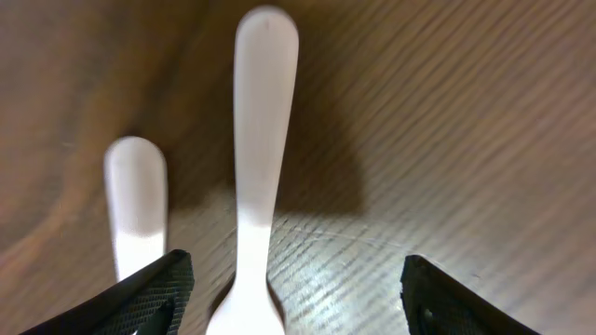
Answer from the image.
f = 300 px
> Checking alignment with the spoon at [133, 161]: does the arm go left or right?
left
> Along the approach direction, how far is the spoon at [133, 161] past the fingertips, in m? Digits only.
0.037
